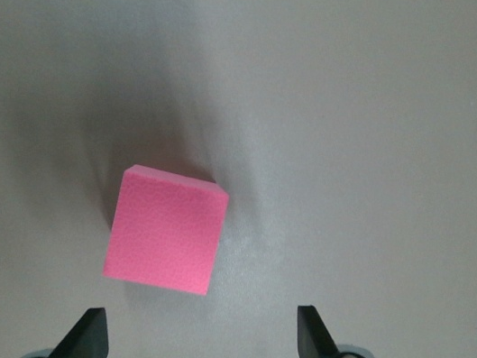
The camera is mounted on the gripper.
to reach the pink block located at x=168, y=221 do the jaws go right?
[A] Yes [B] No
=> B
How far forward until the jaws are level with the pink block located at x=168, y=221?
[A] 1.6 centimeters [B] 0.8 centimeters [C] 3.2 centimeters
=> C
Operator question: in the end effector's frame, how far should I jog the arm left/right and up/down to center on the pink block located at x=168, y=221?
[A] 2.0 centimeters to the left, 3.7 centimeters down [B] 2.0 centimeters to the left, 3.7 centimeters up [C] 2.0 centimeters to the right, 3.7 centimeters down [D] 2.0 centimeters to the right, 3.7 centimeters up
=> B
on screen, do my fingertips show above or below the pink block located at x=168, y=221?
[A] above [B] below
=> B
